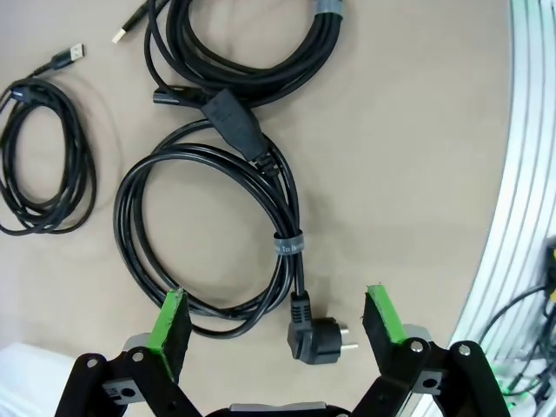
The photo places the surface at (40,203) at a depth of 0.245 m.
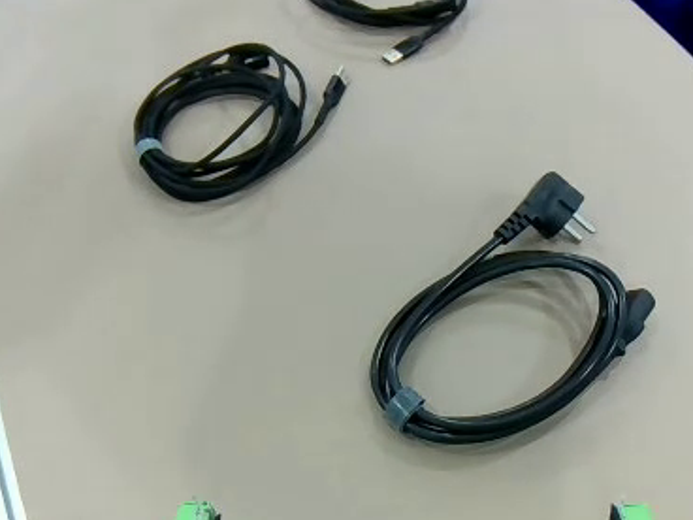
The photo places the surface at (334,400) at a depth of 0.374 m.
